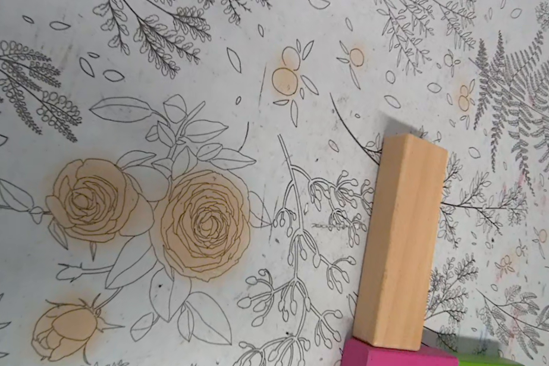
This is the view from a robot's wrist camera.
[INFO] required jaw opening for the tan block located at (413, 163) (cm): 3.2
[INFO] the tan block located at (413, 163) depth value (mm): 180
